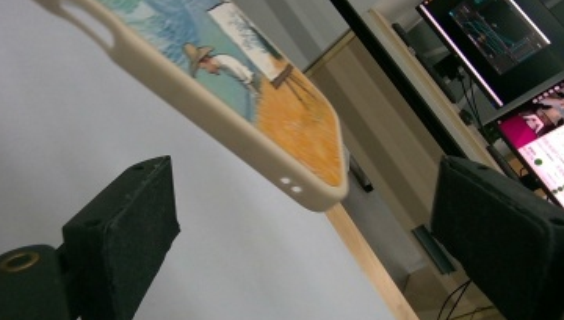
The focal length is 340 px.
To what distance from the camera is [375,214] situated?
6.980 ft

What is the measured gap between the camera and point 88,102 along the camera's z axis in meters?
0.256

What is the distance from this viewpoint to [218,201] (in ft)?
0.981

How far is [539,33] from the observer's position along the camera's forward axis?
4.674ft

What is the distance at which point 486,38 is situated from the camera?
1509mm

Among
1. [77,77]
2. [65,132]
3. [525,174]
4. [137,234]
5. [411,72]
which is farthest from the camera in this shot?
[525,174]

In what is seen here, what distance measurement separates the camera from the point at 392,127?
4.571 ft

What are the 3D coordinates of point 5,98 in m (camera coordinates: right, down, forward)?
(-0.176, -0.039, 0.211)

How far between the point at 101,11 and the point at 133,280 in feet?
0.230

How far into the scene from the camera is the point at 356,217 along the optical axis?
192.7 centimetres

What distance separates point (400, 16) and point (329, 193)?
1.755 m

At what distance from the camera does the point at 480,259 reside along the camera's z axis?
8.1cm

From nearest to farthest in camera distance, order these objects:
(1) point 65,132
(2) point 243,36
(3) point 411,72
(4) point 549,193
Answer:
(2) point 243,36, (1) point 65,132, (3) point 411,72, (4) point 549,193

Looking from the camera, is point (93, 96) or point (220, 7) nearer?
point (220, 7)

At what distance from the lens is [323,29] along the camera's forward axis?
4.648ft

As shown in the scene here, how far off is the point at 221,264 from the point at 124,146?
117 millimetres

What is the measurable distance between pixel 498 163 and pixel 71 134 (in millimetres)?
1529

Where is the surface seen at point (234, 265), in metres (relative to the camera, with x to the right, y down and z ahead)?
(-0.038, 0.084, 0.271)

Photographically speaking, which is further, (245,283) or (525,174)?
(525,174)

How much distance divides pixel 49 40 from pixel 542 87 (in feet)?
5.746

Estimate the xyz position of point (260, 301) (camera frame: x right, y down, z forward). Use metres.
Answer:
(-0.017, 0.112, 0.272)

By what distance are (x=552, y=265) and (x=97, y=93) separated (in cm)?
29.3

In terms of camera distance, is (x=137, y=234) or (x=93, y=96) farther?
(x=93, y=96)
